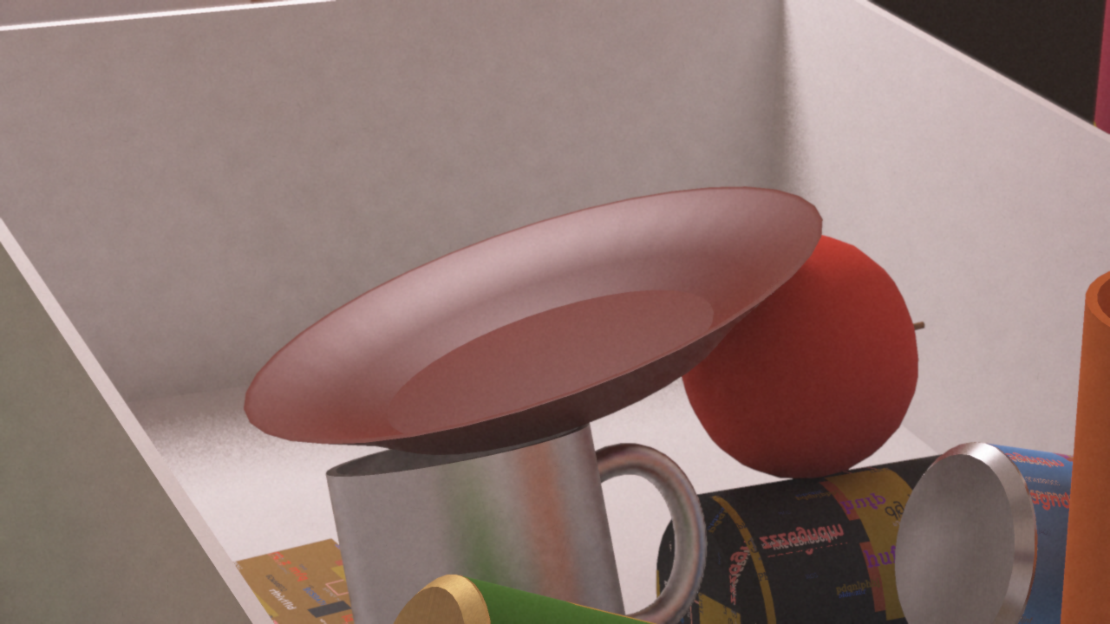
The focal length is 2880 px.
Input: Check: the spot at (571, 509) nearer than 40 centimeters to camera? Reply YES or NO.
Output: NO
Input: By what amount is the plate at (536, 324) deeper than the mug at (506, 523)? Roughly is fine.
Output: Subtracting the depth of the mug at (506, 523) from that of the plate at (536, 324) gives 13 centimeters.
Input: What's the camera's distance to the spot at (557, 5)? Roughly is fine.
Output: From where the picture was taken, the spot at (557, 5) is about 122 centimeters away.
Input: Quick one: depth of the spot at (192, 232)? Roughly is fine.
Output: The range from the camera to the spot at (192, 232) is 120 centimeters.
